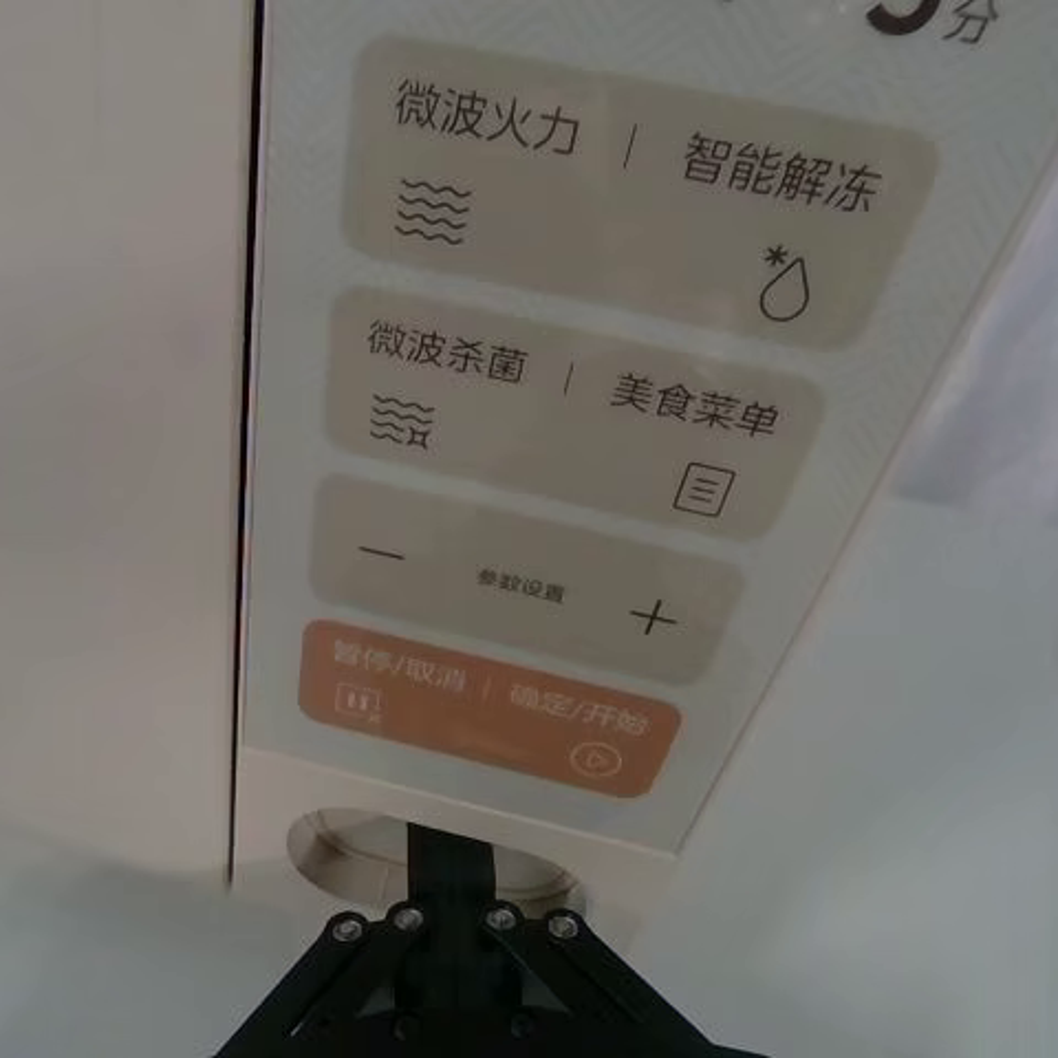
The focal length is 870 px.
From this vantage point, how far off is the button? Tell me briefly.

About 17.7 centimetres.

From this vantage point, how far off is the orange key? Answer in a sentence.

It's roughly 13.6 centimetres from the lens.

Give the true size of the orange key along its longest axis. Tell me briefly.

around 5.9 centimetres

